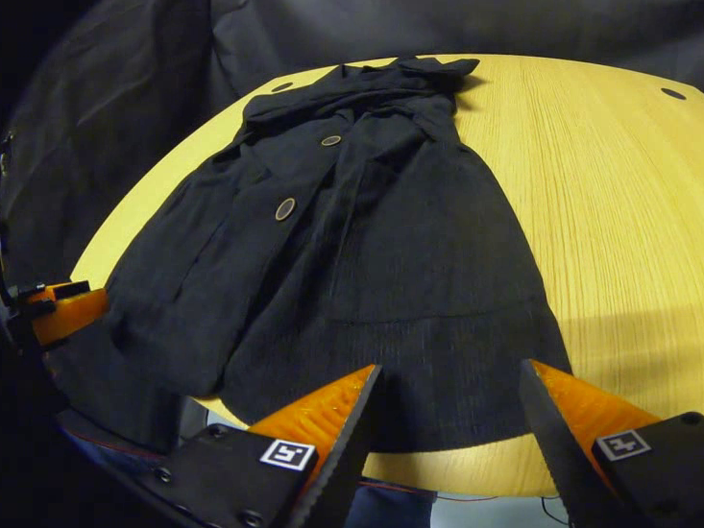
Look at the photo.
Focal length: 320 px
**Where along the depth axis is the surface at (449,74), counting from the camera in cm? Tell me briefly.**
Looks like 29 centimetres.

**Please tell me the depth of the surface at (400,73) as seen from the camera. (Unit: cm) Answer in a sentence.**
It's roughly 35 centimetres from the lens.

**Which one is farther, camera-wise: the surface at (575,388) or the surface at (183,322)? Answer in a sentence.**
My answer is the surface at (183,322).

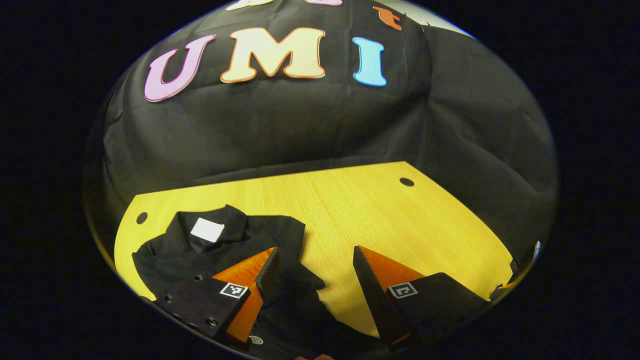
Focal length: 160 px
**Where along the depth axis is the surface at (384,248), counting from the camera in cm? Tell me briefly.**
Looks like 24 centimetres.

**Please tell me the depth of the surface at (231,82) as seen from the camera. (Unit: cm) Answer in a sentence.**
It's roughly 32 centimetres from the lens.

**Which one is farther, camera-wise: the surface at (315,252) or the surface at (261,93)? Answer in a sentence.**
My answer is the surface at (261,93).

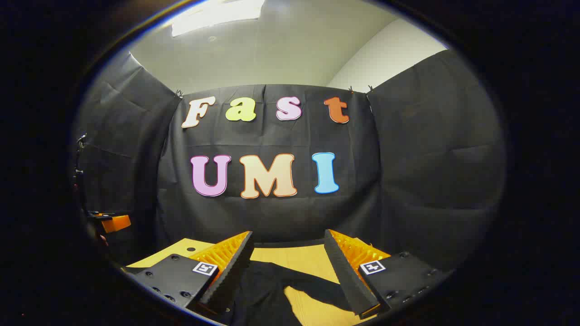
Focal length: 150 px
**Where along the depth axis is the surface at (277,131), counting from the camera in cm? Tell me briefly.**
Looks like 100 centimetres.

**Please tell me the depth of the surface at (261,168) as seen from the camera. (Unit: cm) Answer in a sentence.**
It's roughly 92 centimetres from the lens.

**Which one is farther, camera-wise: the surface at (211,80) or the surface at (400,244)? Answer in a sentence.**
My answer is the surface at (211,80).

